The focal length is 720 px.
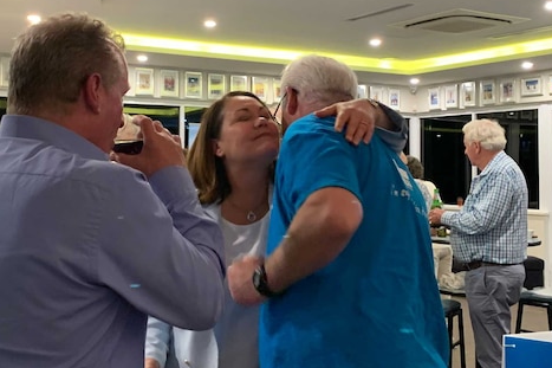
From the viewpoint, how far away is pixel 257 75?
8.74m

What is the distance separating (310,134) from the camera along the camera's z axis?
1.27 meters

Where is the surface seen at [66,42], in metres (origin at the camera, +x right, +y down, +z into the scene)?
(-0.31, -0.21, 1.08)

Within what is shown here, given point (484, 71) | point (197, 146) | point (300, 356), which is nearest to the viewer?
point (300, 356)

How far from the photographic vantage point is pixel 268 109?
1.78 metres

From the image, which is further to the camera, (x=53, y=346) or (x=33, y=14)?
(x=33, y=14)

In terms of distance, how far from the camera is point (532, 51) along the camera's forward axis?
7670mm

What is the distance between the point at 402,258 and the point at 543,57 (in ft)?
23.1

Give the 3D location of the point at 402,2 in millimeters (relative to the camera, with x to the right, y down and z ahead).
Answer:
(1021, -1461, 5799)

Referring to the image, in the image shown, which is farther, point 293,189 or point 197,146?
point 197,146

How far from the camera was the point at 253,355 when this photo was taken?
1.56m

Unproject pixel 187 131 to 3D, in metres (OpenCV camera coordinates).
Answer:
(-1.05, -0.62, 8.56)

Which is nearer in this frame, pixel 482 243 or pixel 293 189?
pixel 293 189

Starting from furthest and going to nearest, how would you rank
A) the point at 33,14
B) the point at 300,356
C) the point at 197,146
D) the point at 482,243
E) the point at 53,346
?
the point at 33,14
the point at 482,243
the point at 197,146
the point at 300,356
the point at 53,346

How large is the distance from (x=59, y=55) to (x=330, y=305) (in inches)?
23.7

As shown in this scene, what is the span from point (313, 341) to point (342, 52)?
738 centimetres

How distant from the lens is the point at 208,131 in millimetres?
1709

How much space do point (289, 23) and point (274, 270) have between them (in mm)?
5633

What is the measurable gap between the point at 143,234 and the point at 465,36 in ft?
22.0

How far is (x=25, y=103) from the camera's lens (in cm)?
110

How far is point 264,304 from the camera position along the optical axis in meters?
1.37

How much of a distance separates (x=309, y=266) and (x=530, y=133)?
8066 millimetres

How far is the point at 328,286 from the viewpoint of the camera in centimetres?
125
